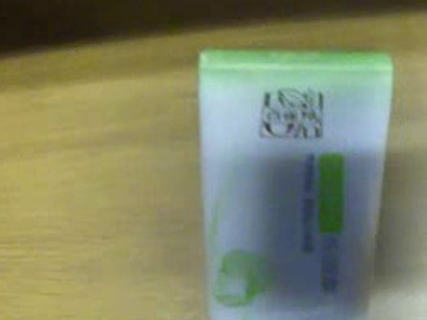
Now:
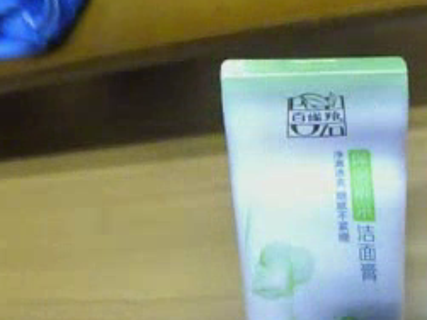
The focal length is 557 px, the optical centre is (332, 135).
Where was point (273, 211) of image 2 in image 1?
moved
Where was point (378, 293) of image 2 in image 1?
moved
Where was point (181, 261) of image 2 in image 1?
[43, 246]
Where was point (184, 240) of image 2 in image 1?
[46, 211]
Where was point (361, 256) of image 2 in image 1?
moved
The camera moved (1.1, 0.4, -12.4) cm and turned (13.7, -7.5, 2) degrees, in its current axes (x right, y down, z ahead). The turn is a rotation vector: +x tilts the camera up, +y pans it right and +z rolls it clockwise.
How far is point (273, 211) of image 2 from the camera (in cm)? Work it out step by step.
Same point in image 1: it moved, so can't triangulate
Depth ≈ 11.7 cm
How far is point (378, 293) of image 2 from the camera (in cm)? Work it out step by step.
Same point in image 1: it moved, so can't triangulate
Depth ≈ 11.6 cm
